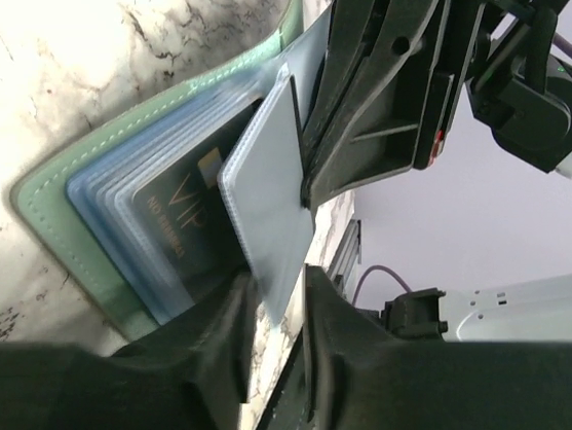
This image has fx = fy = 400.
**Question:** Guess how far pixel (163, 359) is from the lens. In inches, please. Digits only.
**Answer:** 2.5

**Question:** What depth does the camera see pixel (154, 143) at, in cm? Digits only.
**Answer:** 11.3

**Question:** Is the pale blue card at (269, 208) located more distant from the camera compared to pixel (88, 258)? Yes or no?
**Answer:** yes

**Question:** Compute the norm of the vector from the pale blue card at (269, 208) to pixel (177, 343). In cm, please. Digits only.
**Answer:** 6.8

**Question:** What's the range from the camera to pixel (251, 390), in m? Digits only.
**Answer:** 0.262

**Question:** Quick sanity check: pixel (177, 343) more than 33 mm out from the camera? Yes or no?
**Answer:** yes

